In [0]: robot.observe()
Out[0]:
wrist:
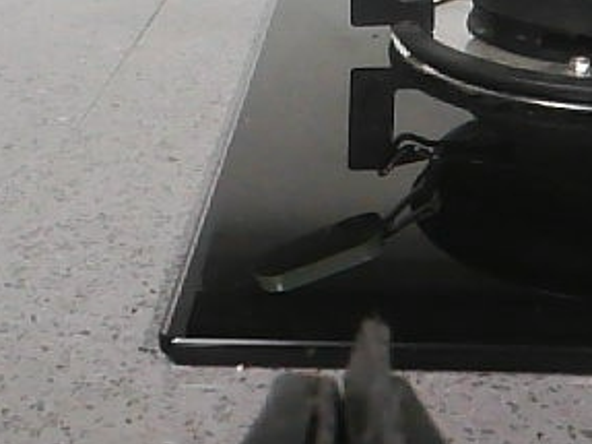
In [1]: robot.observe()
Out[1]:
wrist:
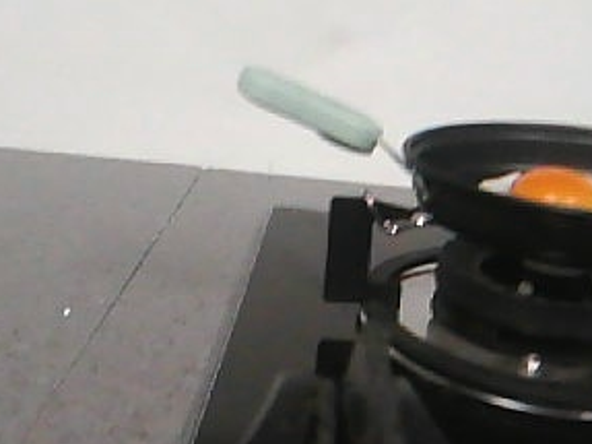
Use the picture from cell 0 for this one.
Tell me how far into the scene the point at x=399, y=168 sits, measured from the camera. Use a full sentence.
Along the camera's viewing axis, the point at x=399, y=168 is 13.3 inches out.
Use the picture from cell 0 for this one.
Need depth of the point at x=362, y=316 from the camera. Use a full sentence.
The camera sees the point at x=362, y=316 at a depth of 10.2 inches.
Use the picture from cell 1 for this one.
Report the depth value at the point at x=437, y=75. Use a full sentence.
The point at x=437, y=75 appears at a camera distance of 28.4 inches.
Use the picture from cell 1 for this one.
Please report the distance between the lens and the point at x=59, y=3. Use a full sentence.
The estimated depth of the point at x=59, y=3 from the camera is 28.3 inches.
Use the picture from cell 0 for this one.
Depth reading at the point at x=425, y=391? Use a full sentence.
The range from the camera to the point at x=425, y=391 is 9.2 inches.
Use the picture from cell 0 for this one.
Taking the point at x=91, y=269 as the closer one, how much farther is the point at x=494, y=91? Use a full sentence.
From the viewpoint, the point at x=494, y=91 is farther than the point at x=91, y=269 by approximately 3.8 inches.
